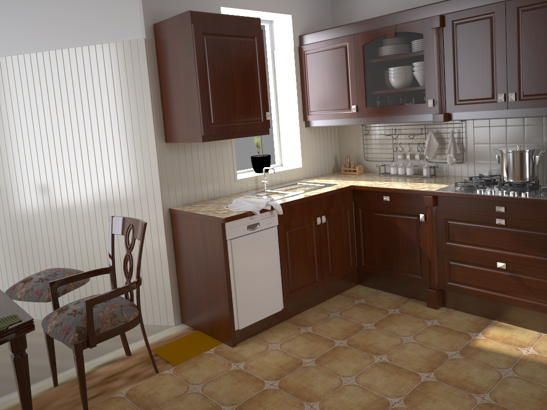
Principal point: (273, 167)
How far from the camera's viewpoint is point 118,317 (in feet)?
6.93

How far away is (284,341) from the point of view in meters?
2.91

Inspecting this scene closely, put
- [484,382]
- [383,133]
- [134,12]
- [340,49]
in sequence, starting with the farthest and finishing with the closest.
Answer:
1. [383,133]
2. [340,49]
3. [134,12]
4. [484,382]

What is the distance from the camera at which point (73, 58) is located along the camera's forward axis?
126 inches

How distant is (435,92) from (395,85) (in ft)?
1.06

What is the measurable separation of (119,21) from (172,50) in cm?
45

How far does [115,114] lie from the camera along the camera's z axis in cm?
317

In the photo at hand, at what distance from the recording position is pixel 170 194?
3.21 metres

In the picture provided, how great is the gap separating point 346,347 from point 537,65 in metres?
1.96

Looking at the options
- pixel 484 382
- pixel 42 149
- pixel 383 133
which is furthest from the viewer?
pixel 383 133

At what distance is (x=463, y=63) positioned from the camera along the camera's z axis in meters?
2.99

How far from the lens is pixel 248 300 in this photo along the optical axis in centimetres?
293

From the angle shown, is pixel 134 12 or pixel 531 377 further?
pixel 134 12

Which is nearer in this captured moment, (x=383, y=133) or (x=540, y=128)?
(x=540, y=128)

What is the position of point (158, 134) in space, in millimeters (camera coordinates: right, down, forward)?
(-765, -219, 3137)

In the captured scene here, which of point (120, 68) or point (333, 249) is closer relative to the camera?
point (120, 68)

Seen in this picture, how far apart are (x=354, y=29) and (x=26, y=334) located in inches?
127

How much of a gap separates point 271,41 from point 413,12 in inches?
52.4

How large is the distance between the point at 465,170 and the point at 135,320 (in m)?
2.58

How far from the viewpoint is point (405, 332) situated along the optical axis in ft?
9.52

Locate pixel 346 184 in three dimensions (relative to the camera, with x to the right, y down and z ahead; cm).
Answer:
(56, 13, 362)

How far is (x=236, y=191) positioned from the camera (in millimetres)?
3597

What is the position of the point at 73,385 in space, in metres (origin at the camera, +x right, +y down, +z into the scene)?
(-1.11, 1.21, 2.61)
